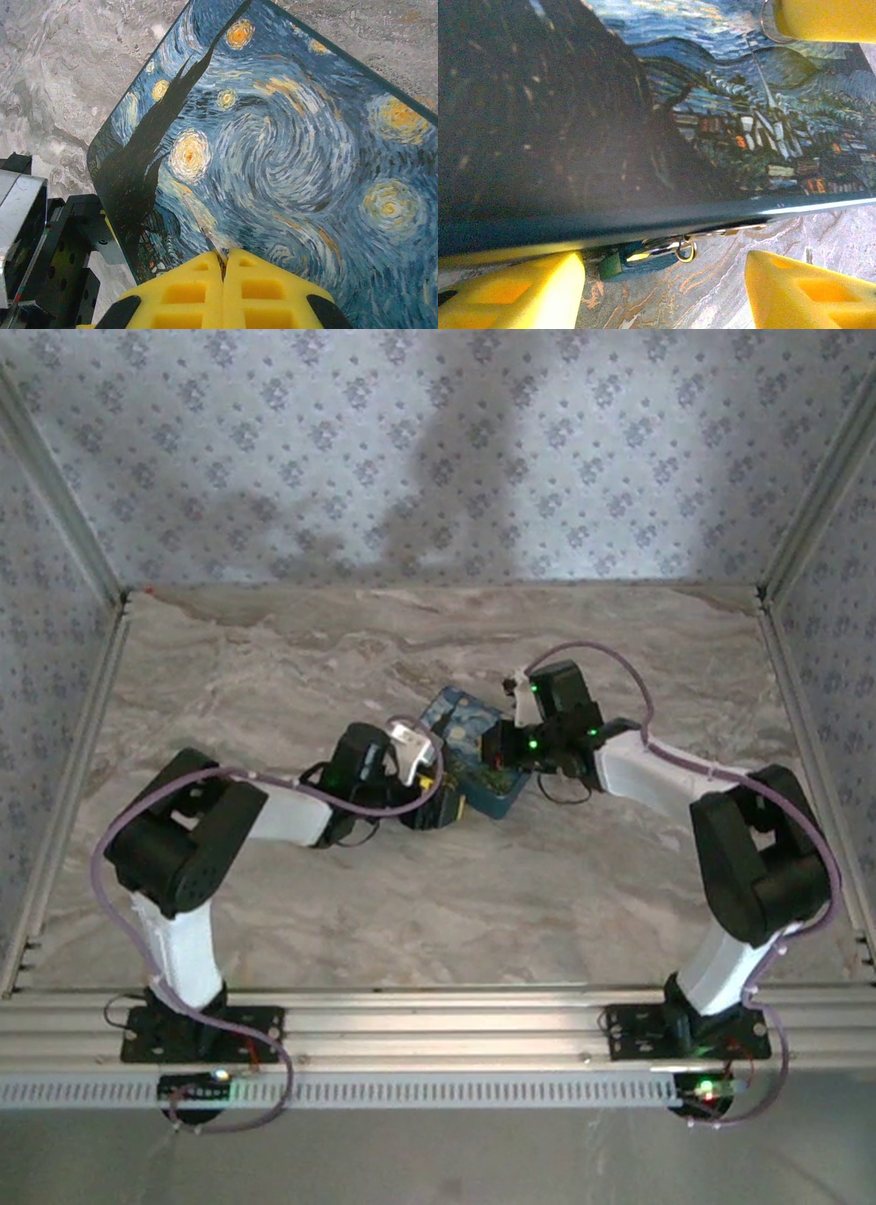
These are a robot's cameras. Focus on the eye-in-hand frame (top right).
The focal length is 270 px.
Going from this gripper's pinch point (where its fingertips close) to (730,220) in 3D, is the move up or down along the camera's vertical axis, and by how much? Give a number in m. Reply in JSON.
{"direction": "up", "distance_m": 0.023}

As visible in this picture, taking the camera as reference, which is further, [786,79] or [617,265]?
[617,265]

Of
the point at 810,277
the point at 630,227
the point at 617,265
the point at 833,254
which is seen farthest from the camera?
the point at 833,254

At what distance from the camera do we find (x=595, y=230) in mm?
46

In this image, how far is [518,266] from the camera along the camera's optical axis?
7.7cm

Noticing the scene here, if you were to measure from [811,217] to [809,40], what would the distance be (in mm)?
138

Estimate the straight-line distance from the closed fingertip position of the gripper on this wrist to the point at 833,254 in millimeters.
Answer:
137

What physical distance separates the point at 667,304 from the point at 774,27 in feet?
0.35

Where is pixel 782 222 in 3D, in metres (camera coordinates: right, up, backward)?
(0.073, -0.034, -0.160)

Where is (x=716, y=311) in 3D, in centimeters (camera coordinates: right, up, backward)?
(2.5, -6.5, -11.9)

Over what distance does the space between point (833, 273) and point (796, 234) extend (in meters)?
0.10

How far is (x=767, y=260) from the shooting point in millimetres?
80

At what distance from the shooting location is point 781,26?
0.07 metres

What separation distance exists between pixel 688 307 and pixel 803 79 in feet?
0.32

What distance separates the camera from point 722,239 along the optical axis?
0.14 metres

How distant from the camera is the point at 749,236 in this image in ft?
0.47

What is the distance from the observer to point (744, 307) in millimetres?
126

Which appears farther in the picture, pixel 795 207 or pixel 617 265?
pixel 617 265

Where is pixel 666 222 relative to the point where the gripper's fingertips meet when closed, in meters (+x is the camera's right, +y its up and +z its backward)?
(0.000, 0.024, 0.043)

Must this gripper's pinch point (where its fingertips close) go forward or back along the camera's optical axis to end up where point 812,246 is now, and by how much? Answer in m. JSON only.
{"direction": "forward", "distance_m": 0.071}

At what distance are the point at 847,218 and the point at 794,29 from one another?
0.18 m

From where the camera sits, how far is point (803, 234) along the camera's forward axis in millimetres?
164

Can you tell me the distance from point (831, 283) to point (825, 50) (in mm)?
73

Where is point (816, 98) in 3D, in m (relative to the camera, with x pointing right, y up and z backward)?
(0.045, 0.019, -0.077)

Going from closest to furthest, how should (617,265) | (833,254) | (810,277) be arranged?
(810,277) < (617,265) < (833,254)

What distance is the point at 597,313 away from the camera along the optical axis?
9.7cm

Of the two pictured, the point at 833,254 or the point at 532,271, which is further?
the point at 833,254
